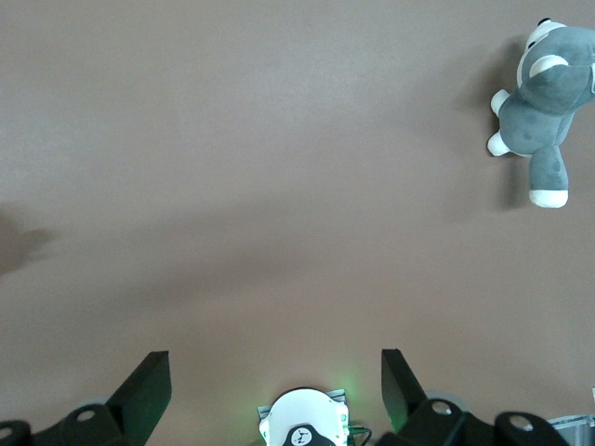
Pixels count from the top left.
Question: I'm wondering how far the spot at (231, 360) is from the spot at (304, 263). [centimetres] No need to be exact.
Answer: 25 centimetres

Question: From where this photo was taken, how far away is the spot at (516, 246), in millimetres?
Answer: 681 millimetres

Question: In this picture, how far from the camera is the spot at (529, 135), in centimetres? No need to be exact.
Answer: 55 centimetres

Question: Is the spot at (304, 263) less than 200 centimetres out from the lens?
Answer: yes

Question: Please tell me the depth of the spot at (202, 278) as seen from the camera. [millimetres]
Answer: 665 millimetres

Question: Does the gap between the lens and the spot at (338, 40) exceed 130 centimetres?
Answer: no

